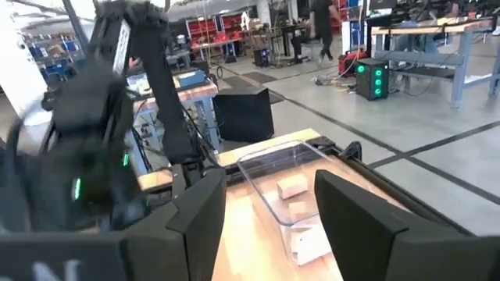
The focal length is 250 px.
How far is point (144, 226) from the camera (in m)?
0.06
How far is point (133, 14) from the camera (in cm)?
38.7
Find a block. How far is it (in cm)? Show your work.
Position in the image: (292, 186)
Edge pixels: (278, 191), (307, 180)
Size in the image = √((307 - 278)² + (191 - 180)²) = 31 px
Real size ≈ 6.8 cm
Depth = focal length · real size / size in the image = 250 · 6.8 / 31 = 54.8 cm
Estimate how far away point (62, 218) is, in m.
0.21
